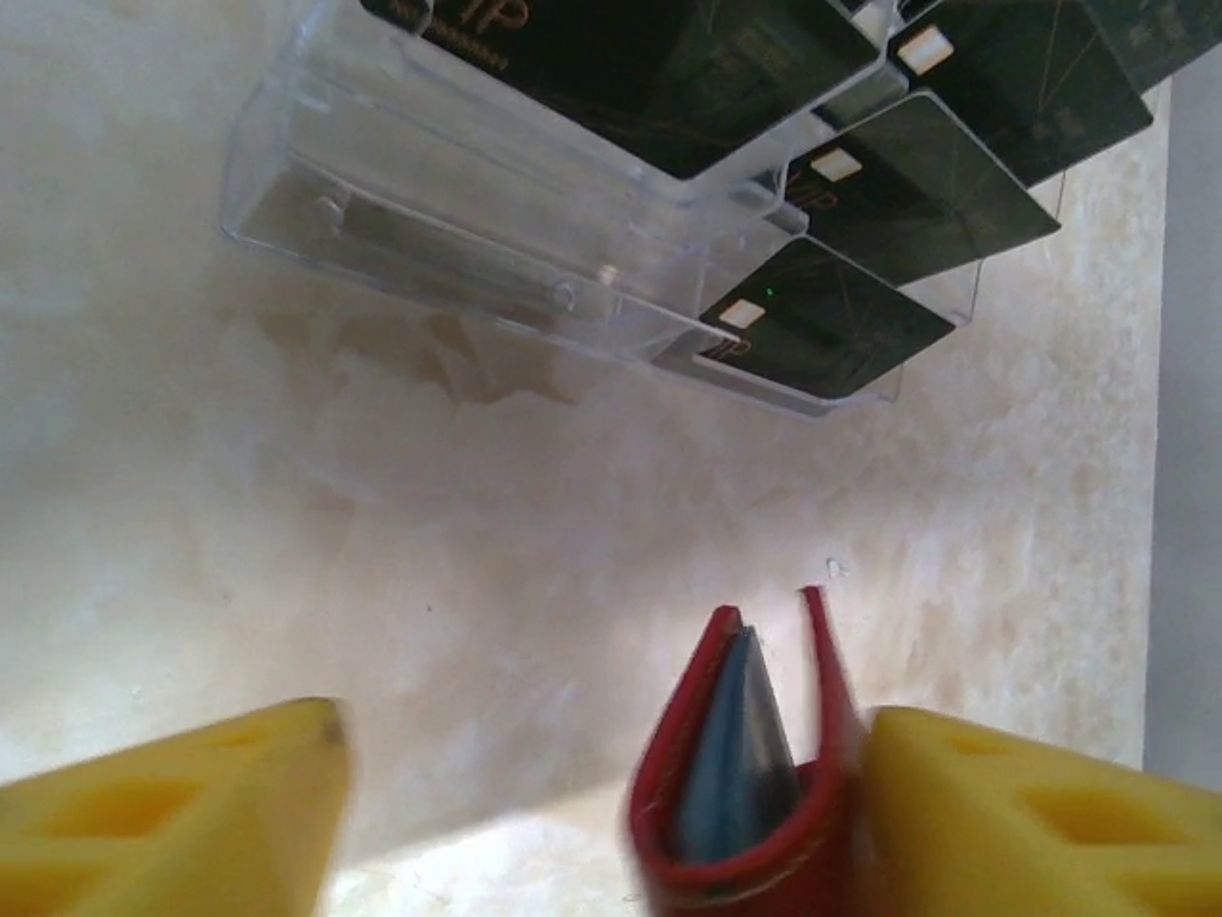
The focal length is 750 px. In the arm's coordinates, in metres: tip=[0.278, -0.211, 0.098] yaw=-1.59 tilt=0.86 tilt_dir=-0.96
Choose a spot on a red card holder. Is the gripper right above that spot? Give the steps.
Red card holder: pixel (799, 874)
Where the gripper would land: (604, 739)
Error right in the image ≈ 0.005 m
Error up in the image ≈ -0.009 m
Image right, in the arm's axes = (cos(yaw), sin(yaw)) = (cos(-1.59), sin(-1.59)) = (-0.019, -1.000)
Image up, in the arm's axes = (-sin(yaw), cos(yaw)) = (1.000, -0.019)
Move = error right × image right + error up × image up = 0.005 × (-0.019, -1.000) + (-0.009) × (1.000, -0.019) = (-0.009, -0.005) m
Target = tip + move = (0.278, -0.211) + (-0.009, -0.005) = (0.269, -0.216) m
Length of the move = √((-0.009)² + (-0.005)²) = 0.010 m
Lined up (within 0.02 m)? 0.010 < 0.02, so yes
